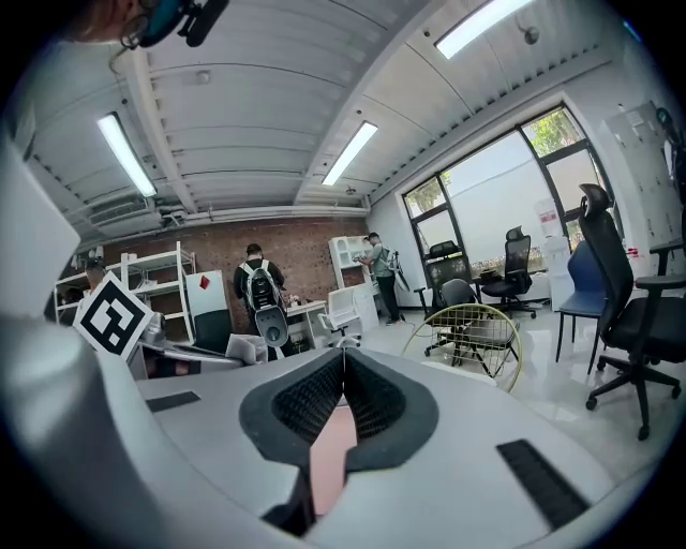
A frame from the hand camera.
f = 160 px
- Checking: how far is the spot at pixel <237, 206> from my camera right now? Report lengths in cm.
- Roughly 279.1 centimetres from the viewpoint.
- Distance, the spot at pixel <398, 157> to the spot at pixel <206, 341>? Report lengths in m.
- About 4.024 metres, straight-line.
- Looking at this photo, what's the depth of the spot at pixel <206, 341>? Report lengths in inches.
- Close to 60.1 inches.
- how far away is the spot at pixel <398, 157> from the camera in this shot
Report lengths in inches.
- 97.8 inches, roughly.
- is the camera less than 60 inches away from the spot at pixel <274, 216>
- No.
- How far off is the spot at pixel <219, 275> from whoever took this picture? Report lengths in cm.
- 194.6 centimetres from the camera.
